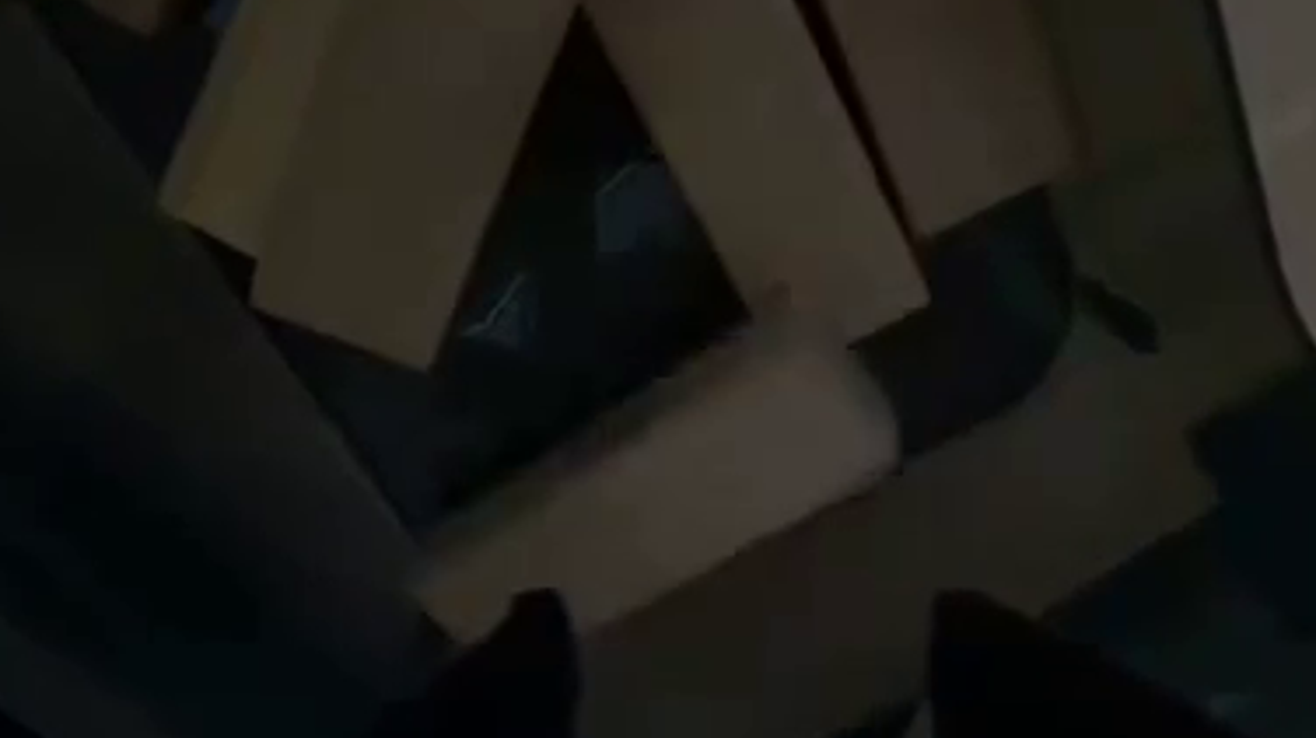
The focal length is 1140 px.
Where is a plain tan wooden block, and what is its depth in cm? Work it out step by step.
Pixel: (694, 15)
Edges: (648, 127), (813, 49)
Size in the image = √((813 - 648)² + (127 - 49)²) = 183 px
Real size ≈ 2.4 cm
Depth = focal length × real size / size in the image = 1140 × 2.4 / 183 = 15.0 cm
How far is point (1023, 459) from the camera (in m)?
0.204
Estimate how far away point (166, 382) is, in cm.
18.6
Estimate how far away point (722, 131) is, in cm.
15.4
